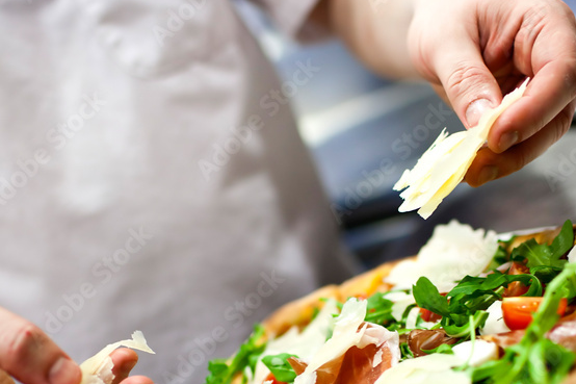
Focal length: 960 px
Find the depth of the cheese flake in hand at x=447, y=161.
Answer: Around 18 in.
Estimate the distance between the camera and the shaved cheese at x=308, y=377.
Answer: Around 18 in.
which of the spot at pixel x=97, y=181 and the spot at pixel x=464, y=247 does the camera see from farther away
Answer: The spot at pixel x=97, y=181.
